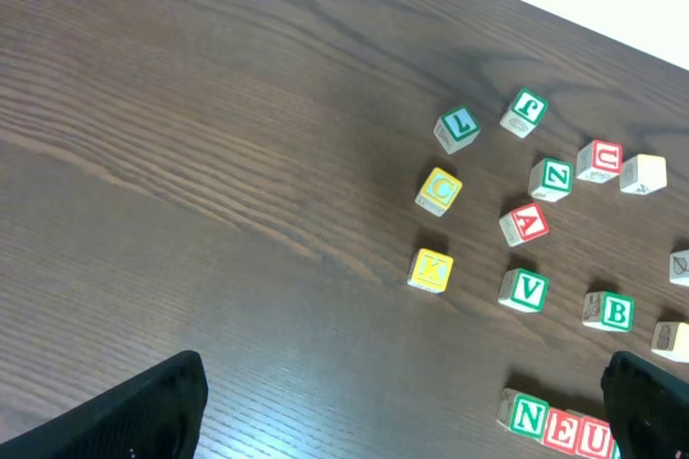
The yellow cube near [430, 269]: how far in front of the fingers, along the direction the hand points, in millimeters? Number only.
231
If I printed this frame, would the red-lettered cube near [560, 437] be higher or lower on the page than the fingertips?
lower
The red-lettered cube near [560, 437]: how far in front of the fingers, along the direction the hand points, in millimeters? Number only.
158
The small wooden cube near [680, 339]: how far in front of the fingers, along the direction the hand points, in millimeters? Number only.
217
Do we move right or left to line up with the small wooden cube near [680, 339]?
right
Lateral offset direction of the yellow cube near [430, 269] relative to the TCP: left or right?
right
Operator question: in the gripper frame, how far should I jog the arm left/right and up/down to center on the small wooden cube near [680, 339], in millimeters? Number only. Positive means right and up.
(+251, -178)
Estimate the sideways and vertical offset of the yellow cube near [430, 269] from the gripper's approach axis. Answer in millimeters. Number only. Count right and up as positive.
(+25, -113)
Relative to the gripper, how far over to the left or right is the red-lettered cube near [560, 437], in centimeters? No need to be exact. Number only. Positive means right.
+13
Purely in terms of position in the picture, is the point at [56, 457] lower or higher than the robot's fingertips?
lower
